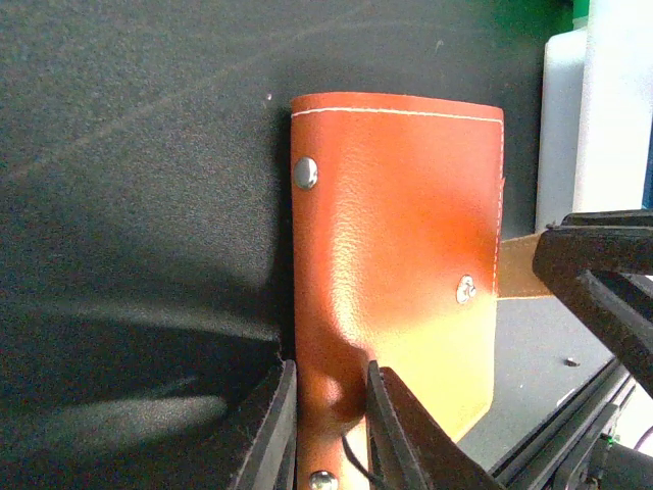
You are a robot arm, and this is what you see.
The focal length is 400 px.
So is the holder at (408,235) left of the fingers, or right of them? Horizontally, the holder at (408,235) is offset from the gripper to the right.
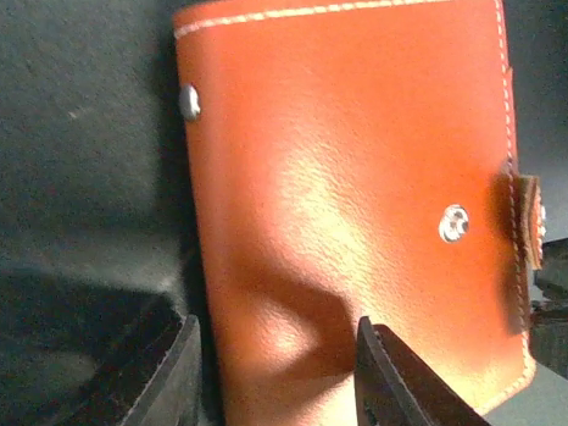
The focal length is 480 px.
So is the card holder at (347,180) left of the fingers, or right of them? Horizontally, the card holder at (347,180) is offset from the gripper to the right.
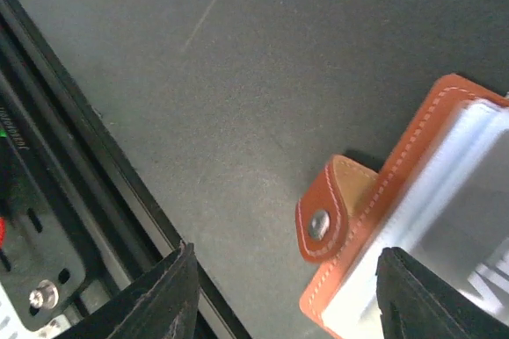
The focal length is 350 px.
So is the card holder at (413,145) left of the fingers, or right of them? Horizontally, the card holder at (413,145) is offset from the gripper to the right.
